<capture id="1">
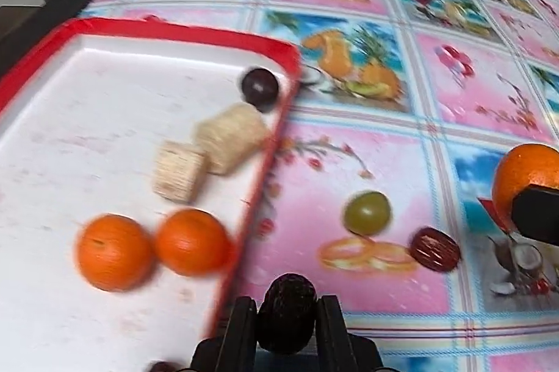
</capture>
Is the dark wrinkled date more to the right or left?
Right
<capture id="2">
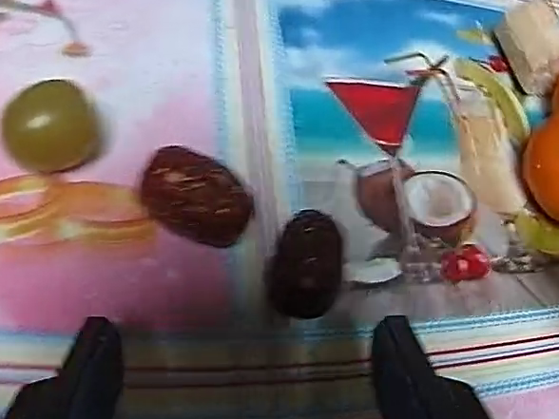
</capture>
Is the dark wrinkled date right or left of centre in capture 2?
Left
